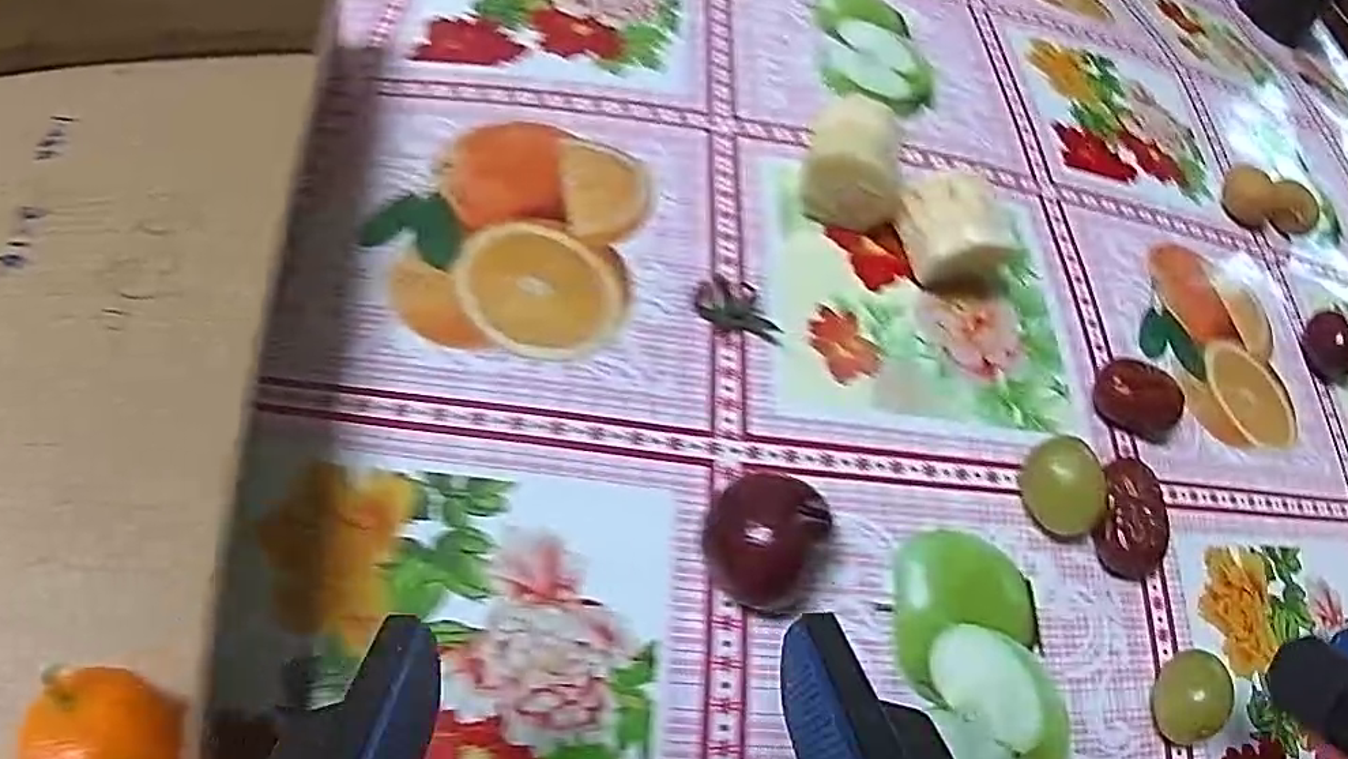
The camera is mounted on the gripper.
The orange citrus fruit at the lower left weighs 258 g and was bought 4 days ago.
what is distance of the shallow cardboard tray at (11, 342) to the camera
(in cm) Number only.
18.6
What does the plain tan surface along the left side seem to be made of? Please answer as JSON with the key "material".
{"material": "cardboard"}
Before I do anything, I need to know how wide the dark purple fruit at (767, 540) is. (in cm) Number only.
2.6
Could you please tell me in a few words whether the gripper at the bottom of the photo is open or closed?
It is open.
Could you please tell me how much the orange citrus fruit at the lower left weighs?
The orange citrus fruit weighs 258 g.
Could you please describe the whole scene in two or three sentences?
A table is covered with a pink patterned cloth printed with flowers, oranges and green apples. Scattered on it are pale cut pieces that look like banana, along with round green, dark purple and reddish-brown fruits. A tan surface runs along the left side, with a bright orange citrus fruit near the bottom corner.
